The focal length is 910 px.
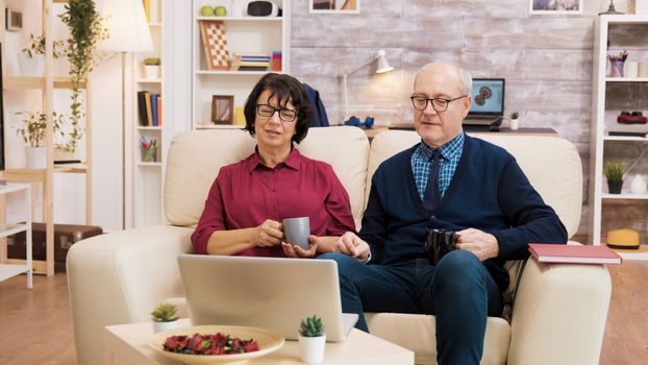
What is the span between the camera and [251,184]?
2.89 meters

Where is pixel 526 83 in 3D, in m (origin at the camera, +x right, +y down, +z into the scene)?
(1.45, -0.71, 6.50)

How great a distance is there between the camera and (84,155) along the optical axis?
6781 mm

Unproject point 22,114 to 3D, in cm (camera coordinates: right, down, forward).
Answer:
(-190, -43, 572)

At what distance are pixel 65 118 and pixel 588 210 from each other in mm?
3856

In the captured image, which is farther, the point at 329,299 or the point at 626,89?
the point at 626,89

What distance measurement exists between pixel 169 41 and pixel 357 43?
136 cm

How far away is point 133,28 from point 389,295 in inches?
159

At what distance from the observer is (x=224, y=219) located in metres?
2.92

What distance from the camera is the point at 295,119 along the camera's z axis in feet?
9.43

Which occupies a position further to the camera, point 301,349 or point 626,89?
point 626,89

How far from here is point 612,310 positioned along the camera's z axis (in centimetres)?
443

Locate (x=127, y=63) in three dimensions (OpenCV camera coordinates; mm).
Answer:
(-1411, -857, 6516)

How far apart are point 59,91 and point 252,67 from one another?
4.63 ft

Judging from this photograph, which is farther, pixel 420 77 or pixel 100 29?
pixel 100 29

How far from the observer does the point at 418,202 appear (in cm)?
277

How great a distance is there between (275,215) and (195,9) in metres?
4.11

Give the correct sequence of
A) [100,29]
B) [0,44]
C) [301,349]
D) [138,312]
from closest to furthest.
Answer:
[301,349], [138,312], [0,44], [100,29]

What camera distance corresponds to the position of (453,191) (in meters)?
2.72

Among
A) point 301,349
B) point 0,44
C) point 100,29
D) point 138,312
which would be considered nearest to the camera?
point 301,349

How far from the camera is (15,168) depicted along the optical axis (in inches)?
217

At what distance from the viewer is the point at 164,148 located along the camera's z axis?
21.0ft

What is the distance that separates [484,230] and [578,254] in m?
0.45
